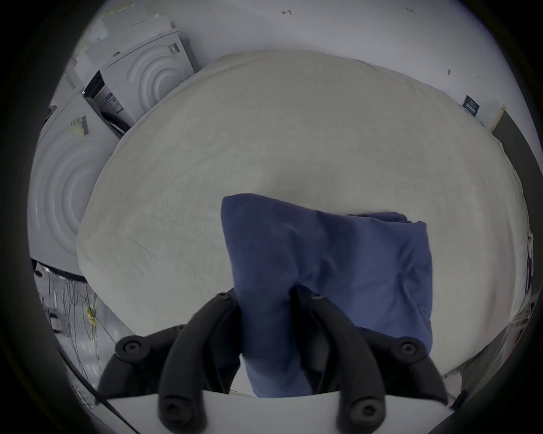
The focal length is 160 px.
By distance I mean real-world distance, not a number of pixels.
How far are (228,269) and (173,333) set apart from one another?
12.5 cm

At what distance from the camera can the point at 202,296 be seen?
0.169m

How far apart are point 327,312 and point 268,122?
0.990 ft

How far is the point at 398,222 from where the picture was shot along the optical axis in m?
0.160

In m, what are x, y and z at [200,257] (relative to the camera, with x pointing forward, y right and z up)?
(0.189, -0.091, -0.051)

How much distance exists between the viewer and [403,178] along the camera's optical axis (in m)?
0.197

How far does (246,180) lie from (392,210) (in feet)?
0.705

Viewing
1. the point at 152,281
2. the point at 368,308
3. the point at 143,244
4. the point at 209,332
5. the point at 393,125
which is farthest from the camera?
the point at 393,125

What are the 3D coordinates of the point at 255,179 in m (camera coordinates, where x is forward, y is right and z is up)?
(0.223, -0.024, 0.053)

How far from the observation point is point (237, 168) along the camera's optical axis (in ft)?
0.766

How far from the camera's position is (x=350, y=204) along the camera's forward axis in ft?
0.636

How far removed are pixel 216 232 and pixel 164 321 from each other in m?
0.153

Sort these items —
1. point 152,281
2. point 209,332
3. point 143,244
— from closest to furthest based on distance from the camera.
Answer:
point 209,332 < point 152,281 < point 143,244

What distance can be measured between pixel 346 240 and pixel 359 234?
1.6 centimetres

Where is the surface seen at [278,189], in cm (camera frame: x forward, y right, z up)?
(21.3, 0.9, 3.7)

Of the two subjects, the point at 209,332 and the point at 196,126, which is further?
the point at 196,126

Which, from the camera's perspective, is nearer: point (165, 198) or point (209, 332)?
point (209, 332)

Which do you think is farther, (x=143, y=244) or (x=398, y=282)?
(x=143, y=244)

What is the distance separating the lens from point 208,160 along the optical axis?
0.810ft

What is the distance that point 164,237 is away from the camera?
20.5 centimetres

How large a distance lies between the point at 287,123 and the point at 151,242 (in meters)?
0.308

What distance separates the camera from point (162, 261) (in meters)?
0.192

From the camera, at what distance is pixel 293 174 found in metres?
0.219
